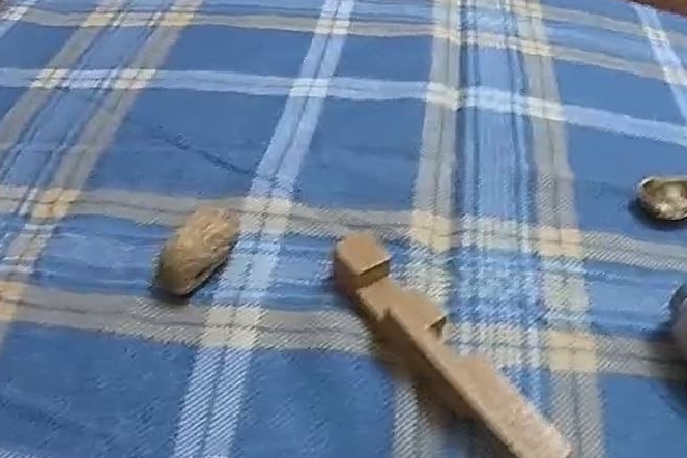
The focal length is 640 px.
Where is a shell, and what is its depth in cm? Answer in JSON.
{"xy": [207, 235], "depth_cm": 15.4}
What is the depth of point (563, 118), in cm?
21.8
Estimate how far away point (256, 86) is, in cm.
21.3
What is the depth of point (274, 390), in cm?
14.4
